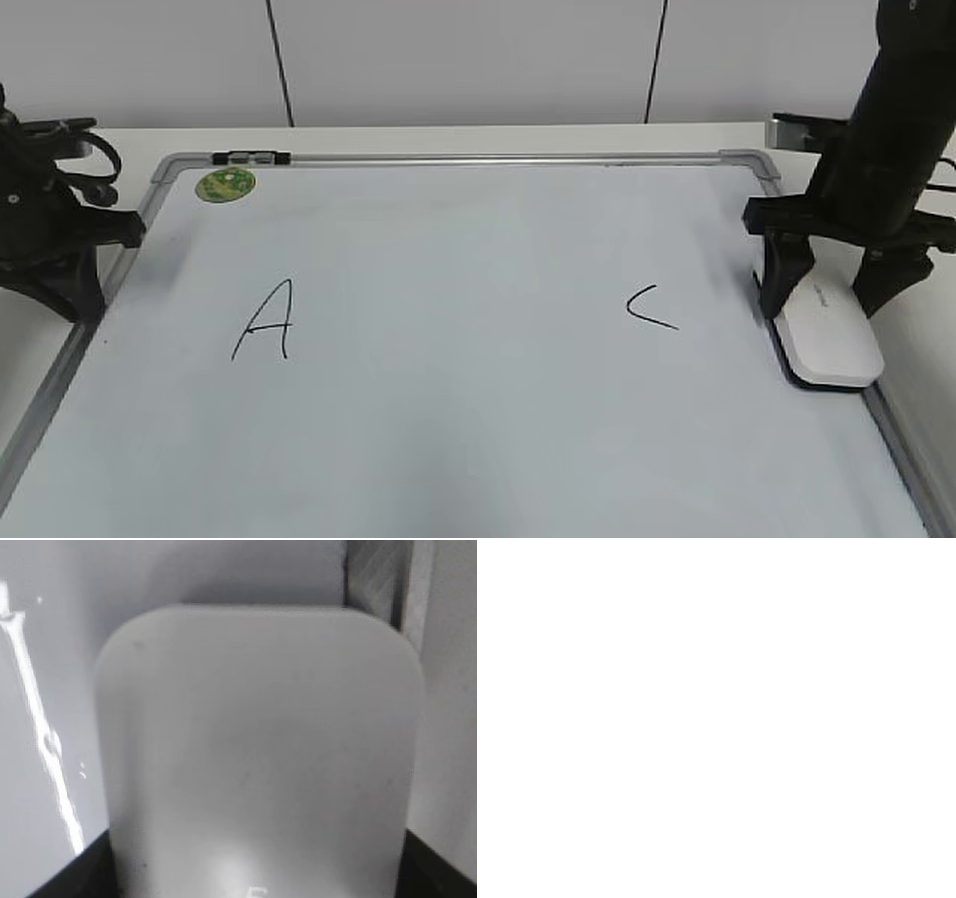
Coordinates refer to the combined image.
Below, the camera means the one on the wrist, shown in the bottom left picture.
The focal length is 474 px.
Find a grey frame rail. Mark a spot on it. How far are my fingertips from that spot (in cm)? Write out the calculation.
Where the fingertips would meet: at (254, 855), depth: about 12.1 cm
Grey frame rail: at (378, 569), depth: about 10.6 cm
Forward = object depth - fingertip depth = 10.6 - 12.1 = -1.5 cm
Right of the fingertips: about 2.8 cm
Down from the fingertips: about -6.6 cm
Distance = sqrt(forward^2 + right^2 + down^2) = sqrt((-1.5)^2 + 2.8^2 + (-6.6)^2) = 7.3 cm
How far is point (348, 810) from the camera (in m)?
0.098
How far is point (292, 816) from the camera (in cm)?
9.8
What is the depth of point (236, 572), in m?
0.110
